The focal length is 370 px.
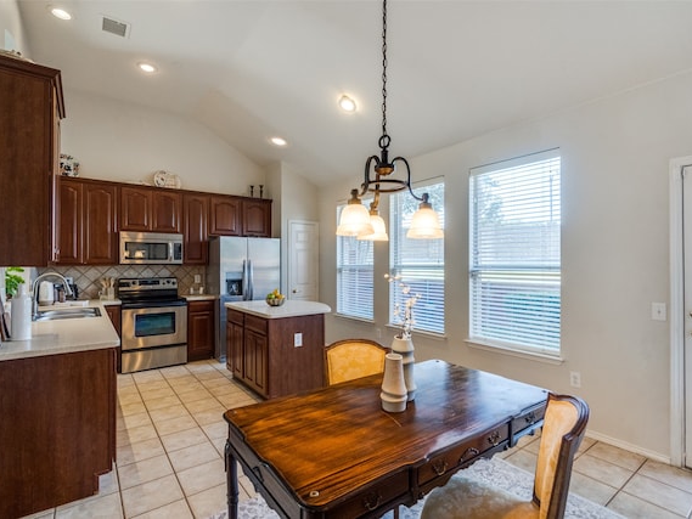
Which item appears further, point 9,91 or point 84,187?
point 84,187

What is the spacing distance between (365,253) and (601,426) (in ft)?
10.6

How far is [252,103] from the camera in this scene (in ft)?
15.6

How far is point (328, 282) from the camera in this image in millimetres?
5880

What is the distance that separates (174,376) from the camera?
461cm

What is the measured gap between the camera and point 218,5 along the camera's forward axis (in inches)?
129

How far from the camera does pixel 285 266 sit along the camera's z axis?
584 cm

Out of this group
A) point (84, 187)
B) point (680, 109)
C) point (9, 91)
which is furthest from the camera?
point (84, 187)

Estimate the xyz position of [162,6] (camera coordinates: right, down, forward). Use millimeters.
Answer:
(-1600, -2208, 3284)

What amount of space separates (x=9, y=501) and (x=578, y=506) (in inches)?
124

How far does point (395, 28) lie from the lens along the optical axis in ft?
9.47

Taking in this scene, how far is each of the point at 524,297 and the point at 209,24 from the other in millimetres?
3869

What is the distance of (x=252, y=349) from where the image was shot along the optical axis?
3816 millimetres

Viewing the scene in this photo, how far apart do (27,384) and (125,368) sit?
9.54 ft

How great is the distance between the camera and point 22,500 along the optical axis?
2.10 metres

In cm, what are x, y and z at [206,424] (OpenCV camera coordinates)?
(-120, 142, 322)

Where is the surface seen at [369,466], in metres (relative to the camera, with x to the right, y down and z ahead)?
(0.07, 0.66, 1.19)

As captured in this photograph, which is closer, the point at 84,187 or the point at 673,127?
the point at 673,127

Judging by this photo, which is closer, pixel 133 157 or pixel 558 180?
pixel 558 180

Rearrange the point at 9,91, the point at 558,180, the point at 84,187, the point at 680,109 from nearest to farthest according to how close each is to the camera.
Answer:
the point at 9,91 → the point at 680,109 → the point at 558,180 → the point at 84,187

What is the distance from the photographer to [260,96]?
4520 millimetres

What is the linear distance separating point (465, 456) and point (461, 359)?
2.51 m

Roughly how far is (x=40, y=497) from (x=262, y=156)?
4.90 metres
